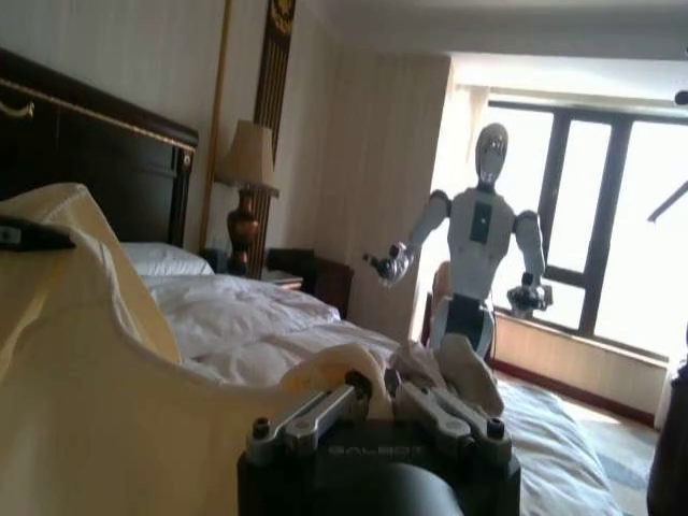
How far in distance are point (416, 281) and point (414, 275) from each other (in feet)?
0.143

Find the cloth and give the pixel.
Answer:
(108,407)

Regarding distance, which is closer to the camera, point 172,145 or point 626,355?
point 172,145

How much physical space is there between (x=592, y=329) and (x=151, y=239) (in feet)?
14.008

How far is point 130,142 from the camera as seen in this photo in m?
1.745

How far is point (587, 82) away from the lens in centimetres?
319.3

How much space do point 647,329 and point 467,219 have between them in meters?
3.339

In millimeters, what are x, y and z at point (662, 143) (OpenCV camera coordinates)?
(3250, -947, 3588)

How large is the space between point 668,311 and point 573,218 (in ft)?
3.640

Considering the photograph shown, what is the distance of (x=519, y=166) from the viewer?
406.5 centimetres

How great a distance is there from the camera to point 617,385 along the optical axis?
3479 millimetres

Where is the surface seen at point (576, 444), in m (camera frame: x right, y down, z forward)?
(0.663, 0.390, 1.006)

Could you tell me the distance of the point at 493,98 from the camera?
4159 millimetres

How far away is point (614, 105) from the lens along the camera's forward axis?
3696mm

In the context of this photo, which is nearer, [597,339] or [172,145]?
[172,145]

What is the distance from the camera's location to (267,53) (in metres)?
2.585

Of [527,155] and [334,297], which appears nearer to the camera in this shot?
[334,297]

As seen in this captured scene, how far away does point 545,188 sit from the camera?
3977mm
